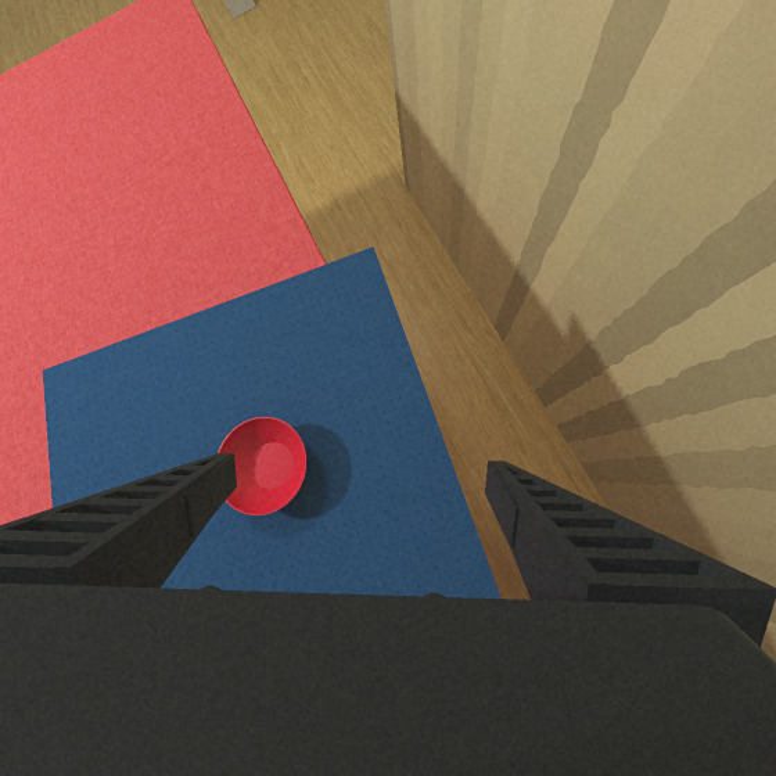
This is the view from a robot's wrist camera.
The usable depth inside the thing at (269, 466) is 0.03 m.
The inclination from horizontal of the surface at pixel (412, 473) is 0°.
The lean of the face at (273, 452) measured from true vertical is 90°.
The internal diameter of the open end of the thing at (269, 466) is 0.09 m.
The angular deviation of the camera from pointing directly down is 15°.
